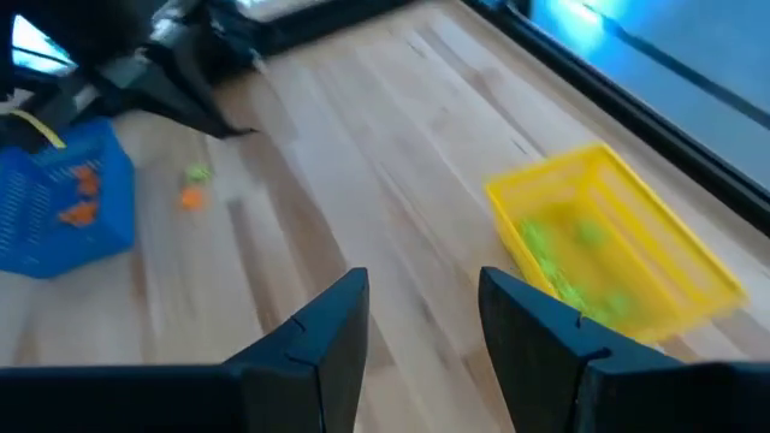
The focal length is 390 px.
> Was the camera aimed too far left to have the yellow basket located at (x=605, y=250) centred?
yes
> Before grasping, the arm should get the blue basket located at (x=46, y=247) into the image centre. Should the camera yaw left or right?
left
